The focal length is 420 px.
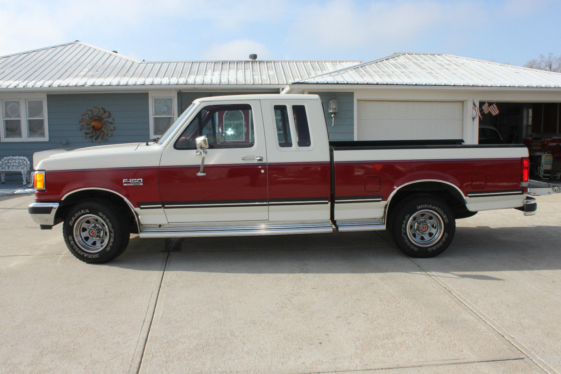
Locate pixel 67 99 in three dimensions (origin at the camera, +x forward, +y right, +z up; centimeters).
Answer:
(1282, -650, 267)

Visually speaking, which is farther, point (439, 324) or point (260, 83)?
point (260, 83)

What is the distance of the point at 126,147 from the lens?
540 centimetres

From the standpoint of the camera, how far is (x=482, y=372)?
9.48 feet

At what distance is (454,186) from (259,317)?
307 centimetres

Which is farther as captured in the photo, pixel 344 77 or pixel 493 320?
pixel 344 77

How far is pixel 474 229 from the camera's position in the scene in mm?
7098

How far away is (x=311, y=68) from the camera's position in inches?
576

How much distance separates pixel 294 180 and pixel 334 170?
509mm

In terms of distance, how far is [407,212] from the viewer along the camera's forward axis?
17.4 ft

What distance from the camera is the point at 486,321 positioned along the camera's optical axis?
363 centimetres

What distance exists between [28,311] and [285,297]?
2412 millimetres

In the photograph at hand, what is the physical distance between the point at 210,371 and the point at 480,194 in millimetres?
4073

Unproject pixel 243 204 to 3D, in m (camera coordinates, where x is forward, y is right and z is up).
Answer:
(5.16, -0.46, -0.21)

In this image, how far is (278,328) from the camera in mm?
3561

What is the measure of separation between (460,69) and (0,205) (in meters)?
12.5

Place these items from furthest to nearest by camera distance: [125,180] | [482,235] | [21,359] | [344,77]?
[344,77] > [482,235] > [125,180] > [21,359]

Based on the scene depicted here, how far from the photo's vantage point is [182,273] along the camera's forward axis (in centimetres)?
491

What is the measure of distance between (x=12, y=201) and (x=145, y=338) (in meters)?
8.72

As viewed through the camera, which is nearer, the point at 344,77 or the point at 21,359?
the point at 21,359

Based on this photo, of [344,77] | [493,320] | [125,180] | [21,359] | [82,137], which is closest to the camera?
[21,359]

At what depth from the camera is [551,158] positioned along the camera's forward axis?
536 inches

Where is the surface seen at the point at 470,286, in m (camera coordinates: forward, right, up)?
(4.44, 2.01, -1.05)
